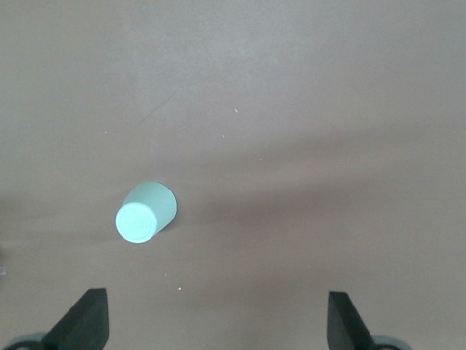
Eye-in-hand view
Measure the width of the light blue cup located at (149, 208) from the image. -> Around 6.3 cm.
